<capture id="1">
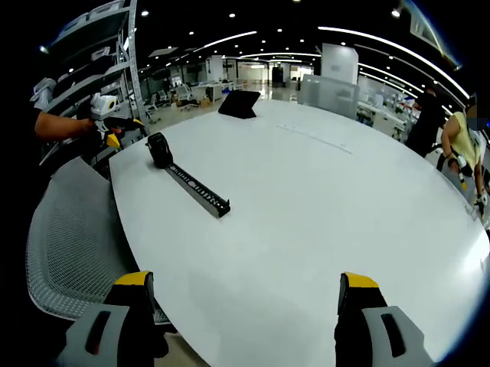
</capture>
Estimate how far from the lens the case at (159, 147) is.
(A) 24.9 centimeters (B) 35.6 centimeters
(B) 35.6 centimeters
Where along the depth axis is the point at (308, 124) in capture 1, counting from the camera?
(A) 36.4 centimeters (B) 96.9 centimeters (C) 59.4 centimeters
(C) 59.4 centimeters
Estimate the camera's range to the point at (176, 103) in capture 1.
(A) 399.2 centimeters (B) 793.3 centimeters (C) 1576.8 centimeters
(A) 399.2 centimeters
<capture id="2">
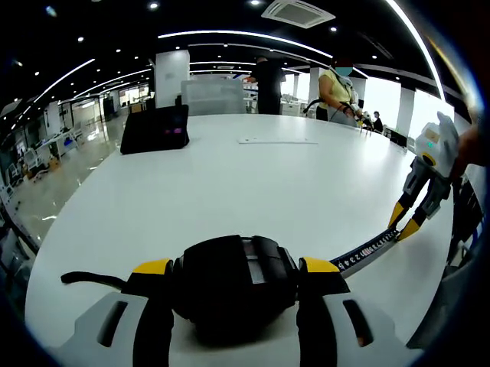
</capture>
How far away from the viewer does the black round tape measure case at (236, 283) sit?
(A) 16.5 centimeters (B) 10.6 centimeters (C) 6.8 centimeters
(C) 6.8 centimeters
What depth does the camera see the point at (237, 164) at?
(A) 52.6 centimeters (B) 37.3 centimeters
(B) 37.3 centimeters
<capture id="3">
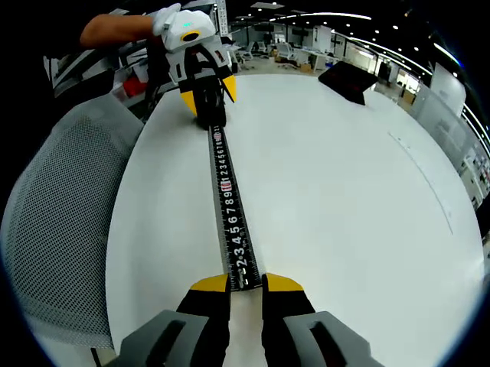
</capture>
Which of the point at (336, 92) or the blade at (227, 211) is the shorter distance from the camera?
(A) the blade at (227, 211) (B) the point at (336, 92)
(A) the blade at (227, 211)
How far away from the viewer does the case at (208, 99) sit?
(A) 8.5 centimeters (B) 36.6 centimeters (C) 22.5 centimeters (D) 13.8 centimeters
(C) 22.5 centimeters
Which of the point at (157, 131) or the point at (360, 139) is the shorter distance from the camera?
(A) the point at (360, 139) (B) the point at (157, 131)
(A) the point at (360, 139)
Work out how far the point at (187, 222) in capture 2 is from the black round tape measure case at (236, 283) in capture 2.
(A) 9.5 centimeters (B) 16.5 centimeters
(B) 16.5 centimeters
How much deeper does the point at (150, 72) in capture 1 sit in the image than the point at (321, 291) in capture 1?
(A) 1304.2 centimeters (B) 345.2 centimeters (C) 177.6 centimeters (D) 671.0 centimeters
(B) 345.2 centimeters
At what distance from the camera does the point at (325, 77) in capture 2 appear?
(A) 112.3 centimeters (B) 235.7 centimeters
(A) 112.3 centimeters
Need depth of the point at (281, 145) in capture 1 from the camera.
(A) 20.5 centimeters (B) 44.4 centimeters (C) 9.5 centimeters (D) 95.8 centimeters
(B) 44.4 centimeters
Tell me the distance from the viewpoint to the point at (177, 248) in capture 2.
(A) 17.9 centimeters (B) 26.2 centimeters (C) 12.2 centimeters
(A) 17.9 centimeters
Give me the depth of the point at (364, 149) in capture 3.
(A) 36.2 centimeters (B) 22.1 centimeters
(B) 22.1 centimeters
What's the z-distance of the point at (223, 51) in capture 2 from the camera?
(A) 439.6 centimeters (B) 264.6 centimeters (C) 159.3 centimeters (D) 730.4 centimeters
(A) 439.6 centimeters
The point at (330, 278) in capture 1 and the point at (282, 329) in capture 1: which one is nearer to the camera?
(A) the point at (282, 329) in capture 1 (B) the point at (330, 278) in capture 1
(A) the point at (282, 329) in capture 1
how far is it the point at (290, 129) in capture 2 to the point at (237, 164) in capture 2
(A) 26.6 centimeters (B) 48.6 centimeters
(B) 48.6 centimeters
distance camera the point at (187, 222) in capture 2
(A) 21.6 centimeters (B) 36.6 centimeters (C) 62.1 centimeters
(A) 21.6 centimeters
